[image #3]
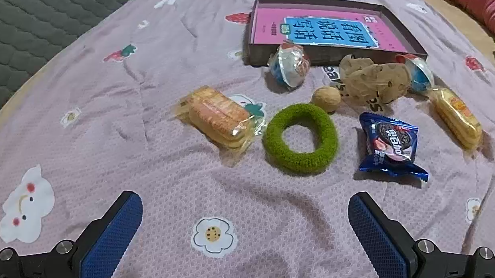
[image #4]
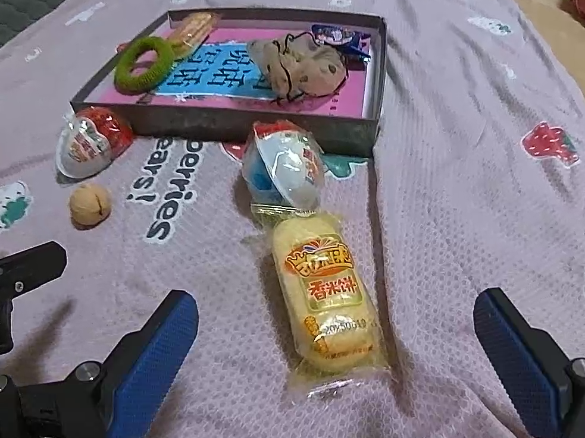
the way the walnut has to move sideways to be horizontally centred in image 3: left.
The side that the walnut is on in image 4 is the left.
